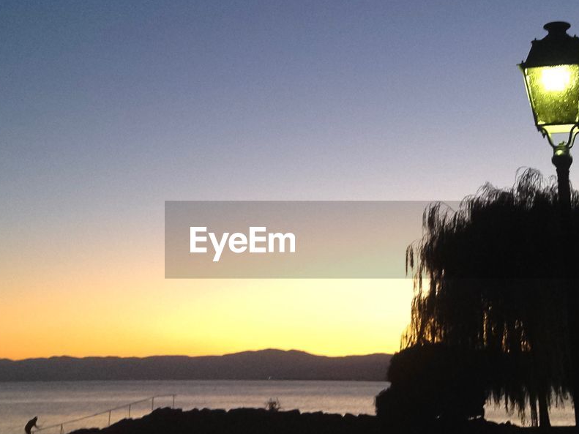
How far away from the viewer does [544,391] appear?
2647 centimetres

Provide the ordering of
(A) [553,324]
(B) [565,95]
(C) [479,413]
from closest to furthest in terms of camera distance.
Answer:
(B) [565,95] → (A) [553,324] → (C) [479,413]

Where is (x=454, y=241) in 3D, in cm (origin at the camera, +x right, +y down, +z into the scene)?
(598, 88, 2734)

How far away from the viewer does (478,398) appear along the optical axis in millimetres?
49908

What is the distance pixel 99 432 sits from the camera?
3063 inches

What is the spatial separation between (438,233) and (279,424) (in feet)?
137

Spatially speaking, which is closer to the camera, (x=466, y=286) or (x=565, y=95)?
(x=565, y=95)

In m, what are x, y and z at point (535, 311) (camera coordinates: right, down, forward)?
(8.20, 3.15, 25.02)

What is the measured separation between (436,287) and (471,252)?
6.53 ft

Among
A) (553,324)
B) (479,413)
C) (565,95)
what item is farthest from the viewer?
(479,413)

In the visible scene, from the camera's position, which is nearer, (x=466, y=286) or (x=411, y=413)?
(x=466, y=286)

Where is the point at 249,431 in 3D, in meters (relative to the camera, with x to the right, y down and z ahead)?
(-3.53, 18.89, 66.24)

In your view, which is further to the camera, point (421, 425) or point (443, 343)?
point (421, 425)

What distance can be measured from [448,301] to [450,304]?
17cm

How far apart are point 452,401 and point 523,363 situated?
26.2 m

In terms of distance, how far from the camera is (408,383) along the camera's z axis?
52.5 metres

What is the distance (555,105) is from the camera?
7.16 metres

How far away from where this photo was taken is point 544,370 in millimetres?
25059

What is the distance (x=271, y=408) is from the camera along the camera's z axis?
3000 inches

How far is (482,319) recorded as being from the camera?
85.3 ft

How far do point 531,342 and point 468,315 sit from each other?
225cm

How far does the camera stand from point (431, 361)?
1877 inches

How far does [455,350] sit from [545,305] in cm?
436
